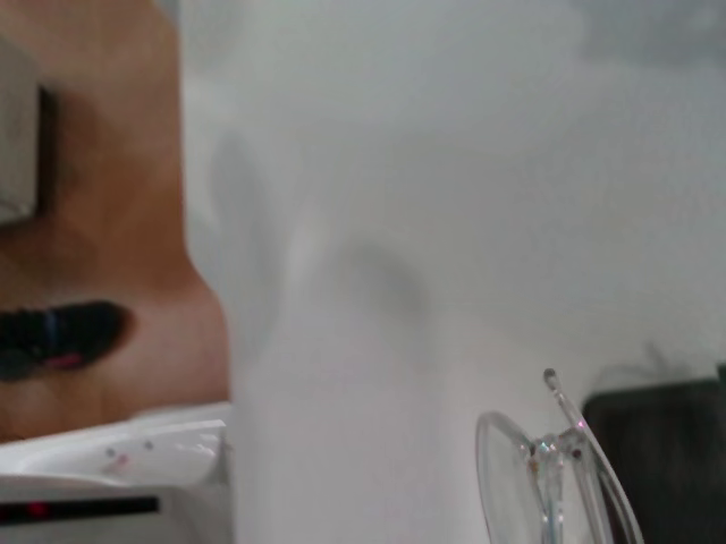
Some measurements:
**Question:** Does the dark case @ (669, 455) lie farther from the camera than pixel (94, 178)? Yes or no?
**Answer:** No.

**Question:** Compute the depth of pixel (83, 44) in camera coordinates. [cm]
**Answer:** 121.4 cm.

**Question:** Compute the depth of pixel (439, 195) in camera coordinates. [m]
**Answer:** 0.363 m.

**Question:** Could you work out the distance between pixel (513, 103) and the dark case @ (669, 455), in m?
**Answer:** 0.191 m.

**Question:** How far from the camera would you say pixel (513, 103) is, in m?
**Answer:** 0.369 m.

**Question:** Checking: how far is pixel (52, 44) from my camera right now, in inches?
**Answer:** 48.4 in.

